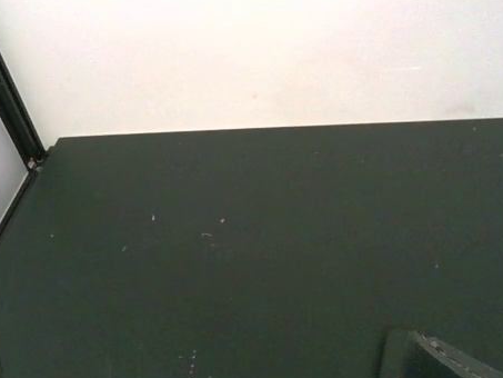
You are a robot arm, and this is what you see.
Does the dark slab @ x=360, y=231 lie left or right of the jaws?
With respect to the fingers, the dark slab @ x=360, y=231 is located on the right.
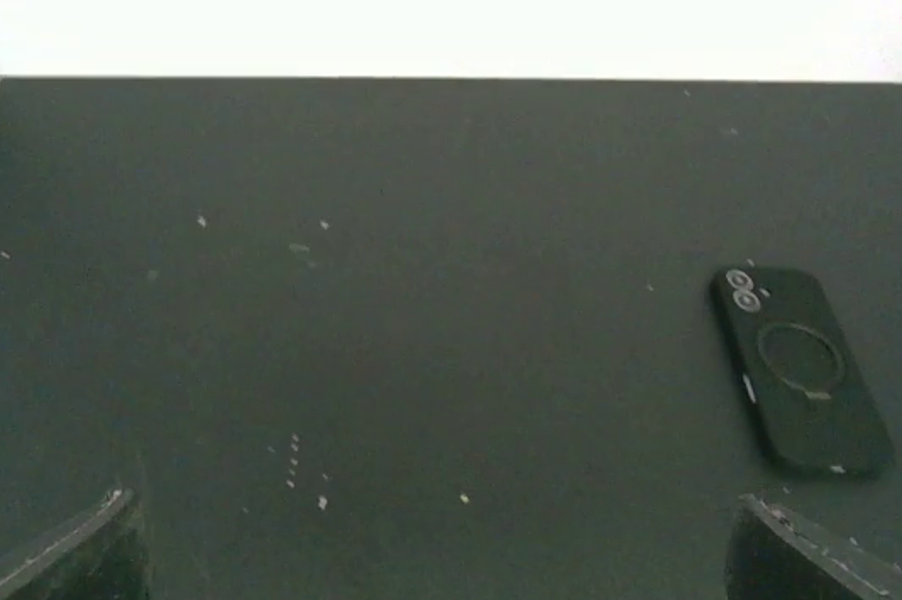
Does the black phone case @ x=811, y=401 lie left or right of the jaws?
With respect to the fingers, the black phone case @ x=811, y=401 is located on the right.
